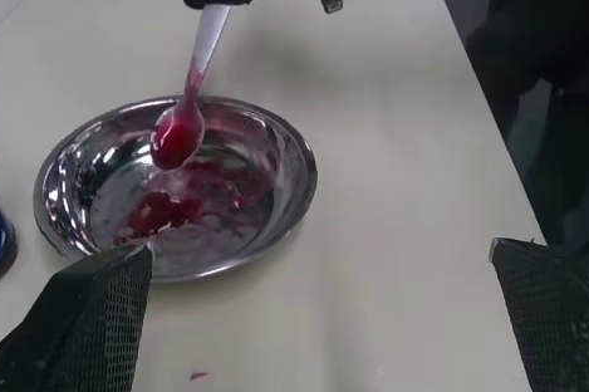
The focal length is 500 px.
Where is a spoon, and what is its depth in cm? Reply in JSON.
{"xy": [197, 80], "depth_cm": 27.0}
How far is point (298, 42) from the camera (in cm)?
39.1
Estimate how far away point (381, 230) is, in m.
0.250
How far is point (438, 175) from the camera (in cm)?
28.3
